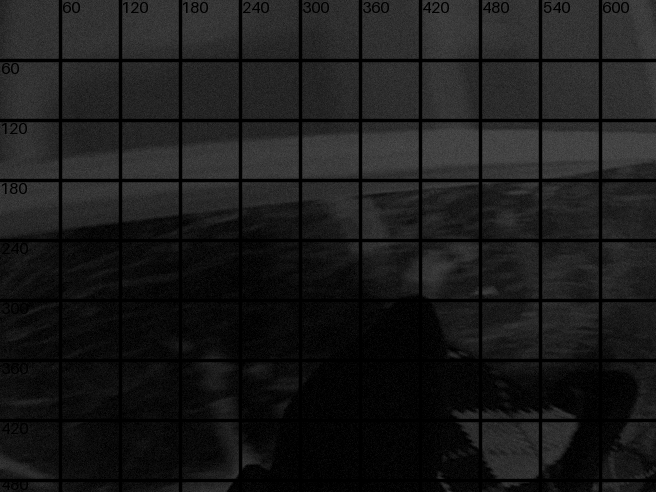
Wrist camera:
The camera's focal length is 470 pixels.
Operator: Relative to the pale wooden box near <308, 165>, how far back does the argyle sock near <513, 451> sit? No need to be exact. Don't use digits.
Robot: Sixty-seven millimetres
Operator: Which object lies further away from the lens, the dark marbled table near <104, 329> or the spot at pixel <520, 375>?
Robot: The spot at pixel <520, 375>
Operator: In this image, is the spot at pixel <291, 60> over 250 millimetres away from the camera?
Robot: No
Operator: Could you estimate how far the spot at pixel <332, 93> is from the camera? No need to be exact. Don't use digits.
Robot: One hundred twenty-four millimetres
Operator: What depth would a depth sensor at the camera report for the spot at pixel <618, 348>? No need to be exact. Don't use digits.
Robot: One hundred sixty-seven millimetres
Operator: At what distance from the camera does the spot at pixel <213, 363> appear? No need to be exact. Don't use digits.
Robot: One hundred fifteen millimetres
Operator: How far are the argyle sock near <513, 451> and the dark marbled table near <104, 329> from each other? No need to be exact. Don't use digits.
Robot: One hundred twenty-eight millimetres
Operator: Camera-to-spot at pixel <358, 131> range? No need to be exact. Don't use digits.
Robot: One hundred nineteen millimetres
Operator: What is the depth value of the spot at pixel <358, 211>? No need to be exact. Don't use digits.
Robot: One hundred twenty-nine millimetres
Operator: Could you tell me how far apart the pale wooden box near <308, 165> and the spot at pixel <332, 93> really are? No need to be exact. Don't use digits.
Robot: Sixty-four millimetres
